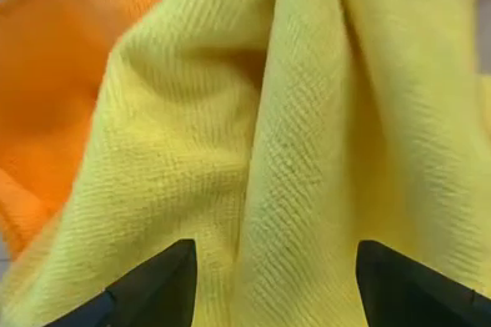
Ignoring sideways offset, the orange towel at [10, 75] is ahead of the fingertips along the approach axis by 0.047m.
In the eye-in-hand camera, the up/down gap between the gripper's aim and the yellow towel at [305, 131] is 0.030m up.
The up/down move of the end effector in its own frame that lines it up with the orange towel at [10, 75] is 0.045m up.
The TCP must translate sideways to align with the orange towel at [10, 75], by 0.091m left.
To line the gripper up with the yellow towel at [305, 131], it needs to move 0.008m right.
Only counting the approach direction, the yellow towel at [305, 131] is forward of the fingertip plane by 0.025m.
